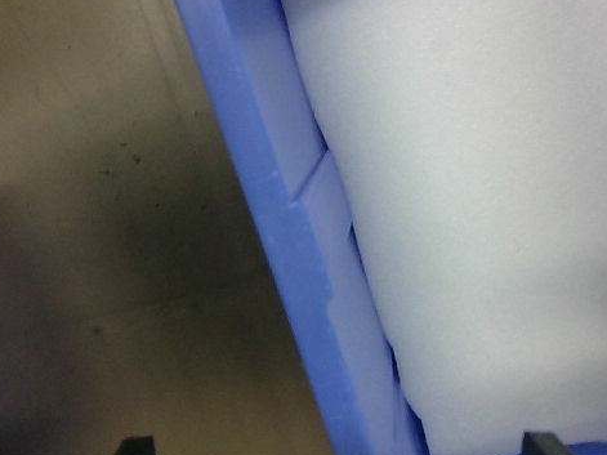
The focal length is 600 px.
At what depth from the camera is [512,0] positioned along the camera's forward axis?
241 millimetres

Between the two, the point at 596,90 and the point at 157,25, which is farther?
the point at 157,25

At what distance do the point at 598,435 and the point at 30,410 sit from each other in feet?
1.005

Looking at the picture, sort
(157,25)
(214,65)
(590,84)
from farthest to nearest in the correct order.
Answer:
(157,25) → (590,84) → (214,65)

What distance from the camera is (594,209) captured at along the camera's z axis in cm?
25.6

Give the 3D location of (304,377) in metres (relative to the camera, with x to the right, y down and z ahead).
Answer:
(0.001, 0.080, 0.320)

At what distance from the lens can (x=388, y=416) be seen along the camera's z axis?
0.220 m

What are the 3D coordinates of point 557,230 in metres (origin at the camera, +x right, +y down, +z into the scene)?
(0.110, 0.001, 0.260)

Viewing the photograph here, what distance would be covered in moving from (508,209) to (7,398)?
29.8 centimetres

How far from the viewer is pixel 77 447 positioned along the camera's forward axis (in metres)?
0.349

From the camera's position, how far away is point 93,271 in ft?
1.052

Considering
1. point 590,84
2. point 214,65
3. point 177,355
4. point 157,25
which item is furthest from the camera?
point 177,355

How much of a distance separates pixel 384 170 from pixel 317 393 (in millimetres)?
119

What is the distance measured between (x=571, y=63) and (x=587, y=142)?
3.3 cm

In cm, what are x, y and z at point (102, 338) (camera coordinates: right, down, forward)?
(-11.2, 6.2, 33.0)

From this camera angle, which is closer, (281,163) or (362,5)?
(281,163)

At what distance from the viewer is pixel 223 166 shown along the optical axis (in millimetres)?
298

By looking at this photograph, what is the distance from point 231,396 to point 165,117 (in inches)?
6.07

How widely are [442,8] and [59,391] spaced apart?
28.7 cm

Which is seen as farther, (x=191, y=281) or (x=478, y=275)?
(x=191, y=281)

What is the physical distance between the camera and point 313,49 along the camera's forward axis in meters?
0.254

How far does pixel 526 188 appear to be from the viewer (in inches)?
10.15

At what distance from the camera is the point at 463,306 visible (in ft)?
0.894
